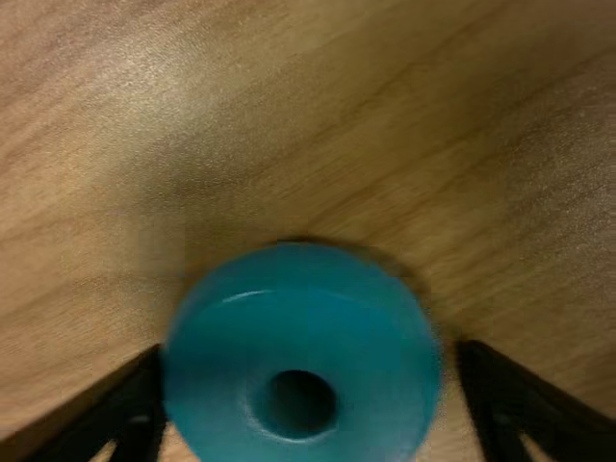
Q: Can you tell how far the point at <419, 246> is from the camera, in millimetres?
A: Around 84 mm
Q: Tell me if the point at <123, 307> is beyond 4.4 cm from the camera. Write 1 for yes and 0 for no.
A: 1
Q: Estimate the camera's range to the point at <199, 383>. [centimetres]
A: Around 7.3 cm
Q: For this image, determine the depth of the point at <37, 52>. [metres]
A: Around 0.074 m
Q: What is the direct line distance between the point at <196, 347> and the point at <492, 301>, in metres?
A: Around 0.066 m
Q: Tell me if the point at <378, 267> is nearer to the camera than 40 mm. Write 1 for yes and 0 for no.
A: 0
